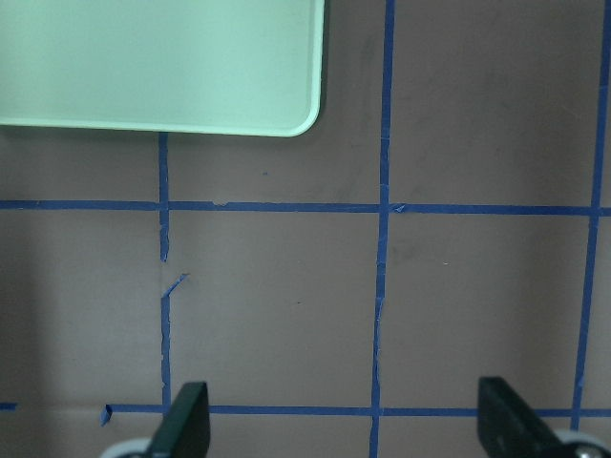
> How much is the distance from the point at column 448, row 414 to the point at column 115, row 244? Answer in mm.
434
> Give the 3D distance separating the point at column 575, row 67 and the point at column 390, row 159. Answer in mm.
222
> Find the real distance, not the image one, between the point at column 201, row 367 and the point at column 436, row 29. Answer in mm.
459
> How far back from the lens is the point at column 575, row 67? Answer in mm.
478
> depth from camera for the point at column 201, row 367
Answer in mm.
515
